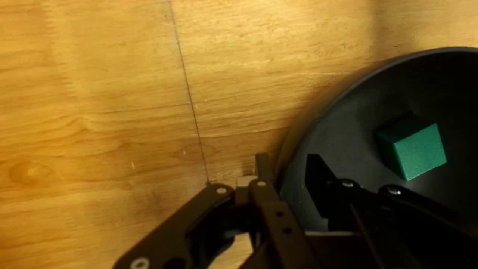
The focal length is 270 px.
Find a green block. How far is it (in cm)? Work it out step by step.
Location: (418, 153)
Edge pixels: (398, 117), (423, 173)
Size in the image = sqrt((423 - 398)**2 + (173 - 117)**2) = 61 px
Real size ~ 4.1 cm
Depth = focal length * real size / size in the image = 270 * 4.1 / 61 = 18.1 cm
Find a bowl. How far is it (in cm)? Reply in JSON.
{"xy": [340, 127], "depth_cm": 18.7}
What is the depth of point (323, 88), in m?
0.192
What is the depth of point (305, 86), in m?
0.191
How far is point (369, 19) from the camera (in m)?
0.184
